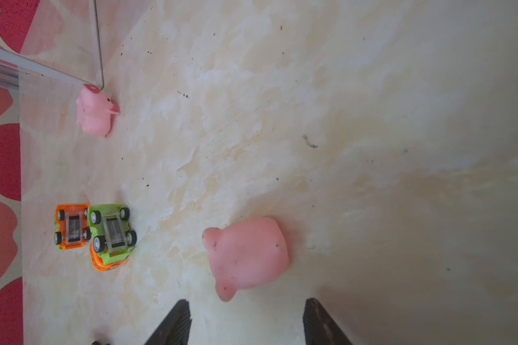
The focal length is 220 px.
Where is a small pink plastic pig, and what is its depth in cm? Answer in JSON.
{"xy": [248, 256], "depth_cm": 9.7}
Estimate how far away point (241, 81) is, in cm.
13.4
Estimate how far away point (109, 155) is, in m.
0.23
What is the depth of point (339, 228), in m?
0.10
